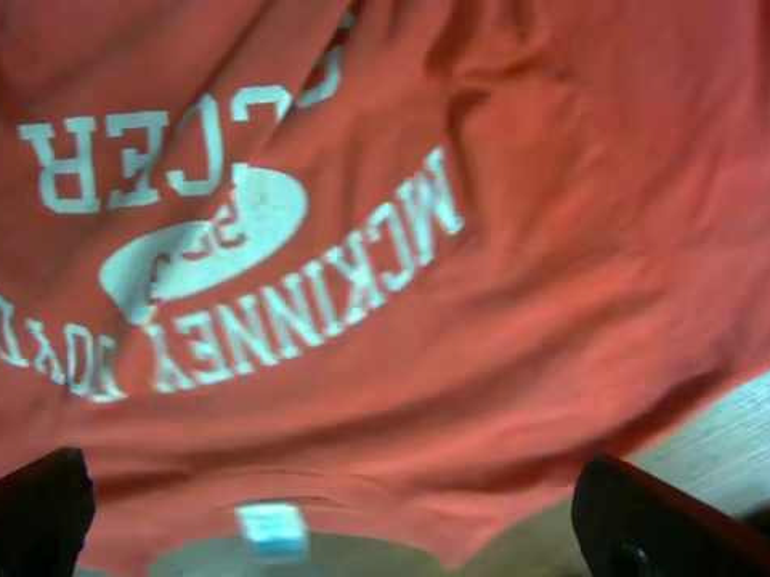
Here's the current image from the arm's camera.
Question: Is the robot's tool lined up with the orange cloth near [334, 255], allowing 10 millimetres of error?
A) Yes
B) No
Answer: B

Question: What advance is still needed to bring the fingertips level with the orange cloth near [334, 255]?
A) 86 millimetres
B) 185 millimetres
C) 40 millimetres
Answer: B

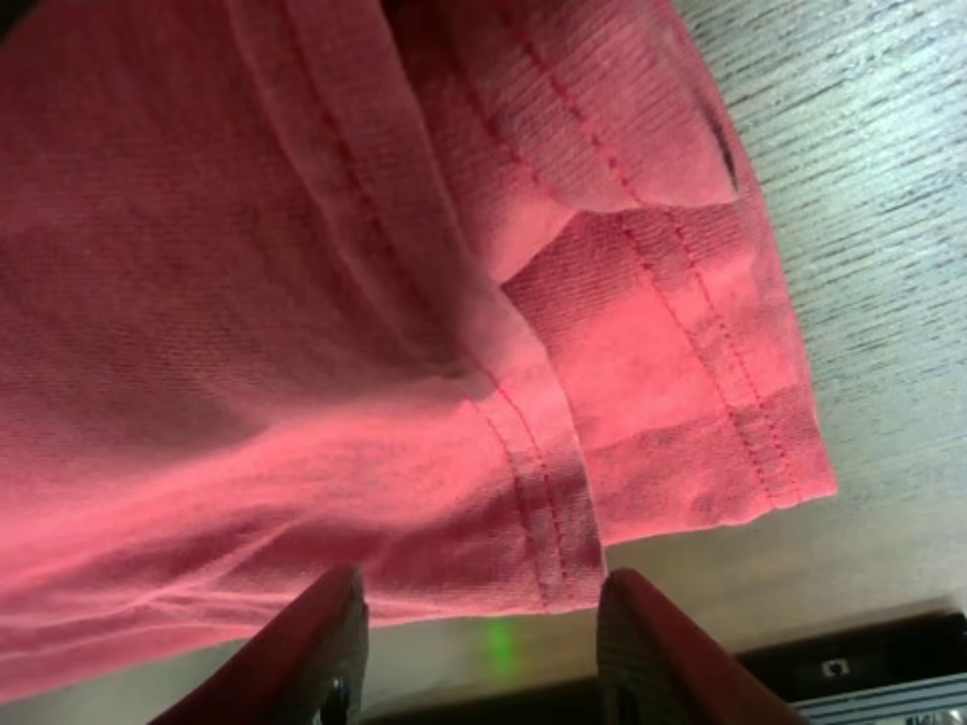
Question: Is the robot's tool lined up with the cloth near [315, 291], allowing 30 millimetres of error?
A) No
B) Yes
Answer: A

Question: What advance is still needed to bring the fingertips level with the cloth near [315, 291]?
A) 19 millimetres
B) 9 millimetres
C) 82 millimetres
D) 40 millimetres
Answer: A

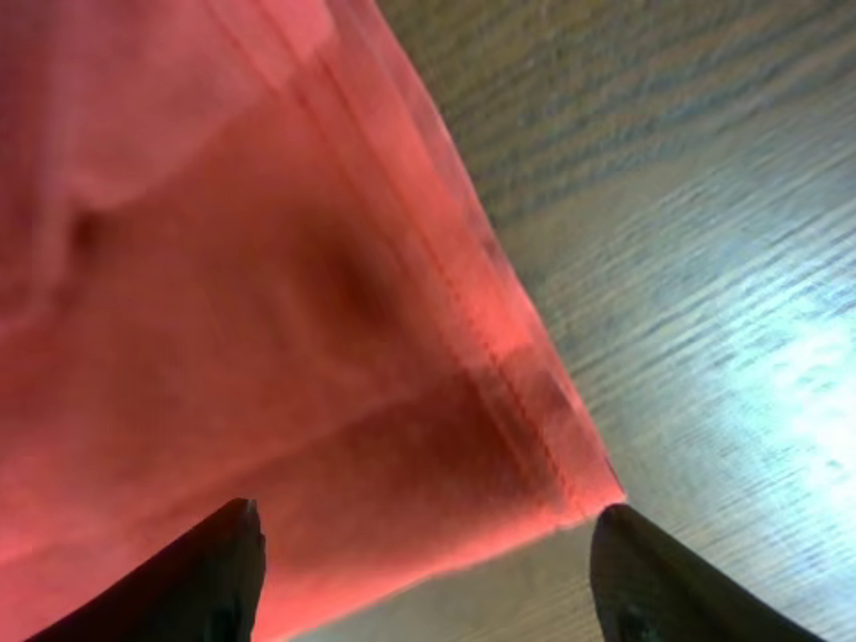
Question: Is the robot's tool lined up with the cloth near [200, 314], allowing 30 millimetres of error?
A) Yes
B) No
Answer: B

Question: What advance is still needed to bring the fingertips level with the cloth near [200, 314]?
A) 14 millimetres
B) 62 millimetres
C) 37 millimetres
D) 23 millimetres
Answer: C

